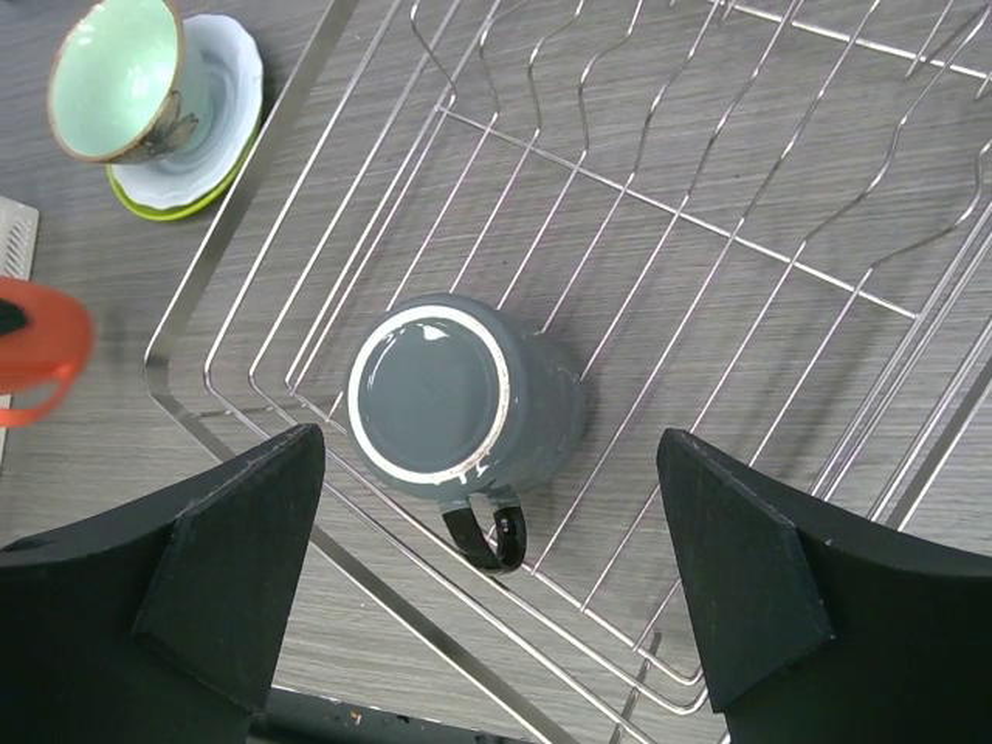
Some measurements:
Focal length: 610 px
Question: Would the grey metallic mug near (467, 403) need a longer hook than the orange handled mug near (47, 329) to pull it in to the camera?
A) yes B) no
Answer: B

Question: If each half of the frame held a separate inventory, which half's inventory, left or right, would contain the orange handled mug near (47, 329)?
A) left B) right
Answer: A

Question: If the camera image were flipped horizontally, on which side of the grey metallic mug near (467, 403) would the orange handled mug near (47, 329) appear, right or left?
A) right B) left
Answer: A

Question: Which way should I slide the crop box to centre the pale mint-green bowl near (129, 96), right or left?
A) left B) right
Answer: A

